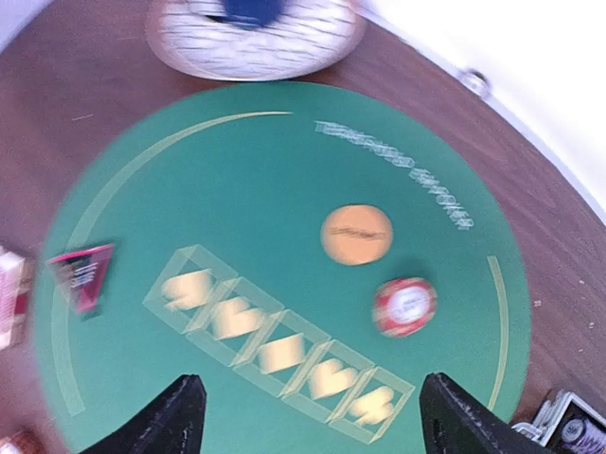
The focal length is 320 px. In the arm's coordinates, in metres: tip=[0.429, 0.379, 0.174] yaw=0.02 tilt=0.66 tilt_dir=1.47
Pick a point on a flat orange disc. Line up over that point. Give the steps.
Flat orange disc: pixel (358, 234)
Where the gripper would land: (294, 341)
Offset right in the picture: about 0.054 m
Offset up in the picture: about 0.086 m
Picture right, in the arm's axes = (cos(yaw), sin(yaw)) = (cos(0.02), sin(0.02)) = (1.000, 0.020)
Picture up, in the arm's axes = (-sin(yaw), cos(yaw)) = (-0.020, 1.000)
Move = offset right * picture right + offset up * picture up = 0.054 * (1.000, 0.020) + 0.086 * (-0.020, 1.000) = (0.052, 0.087) m
Target = tip + move = (0.429, 0.379) + (0.052, 0.087) = (0.481, 0.466) m
Length of the move = sqrt(0.052^2 + 0.087^2) = 0.101 m
Lined up before the move (within 0.02 m)? 0.101 >= 0.02, so no
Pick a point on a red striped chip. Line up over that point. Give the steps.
Red striped chip: pixel (404, 305)
Where the gripper would land: (294, 341)
Offset right in the picture: about 0.083 m
Offset up in the picture: about 0.025 m
Picture right, in the arm's axes = (cos(yaw), sin(yaw)) = (cos(0.02), sin(0.02)) = (1.000, 0.020)
Picture up, in the arm's axes = (-sin(yaw), cos(yaw)) = (-0.020, 1.000)
Move = offset right * picture right + offset up * picture up = 0.083 * (1.000, 0.020) + 0.025 * (-0.020, 1.000) = (0.083, 0.027) m
Target = tip + move = (0.429, 0.379) + (0.083, 0.027) = (0.512, 0.406) m
Length of the move = sqrt(0.083^2 + 0.027^2) = 0.087 m
Lined up before the move (within 0.02 m)? 0.087 >= 0.02, so no
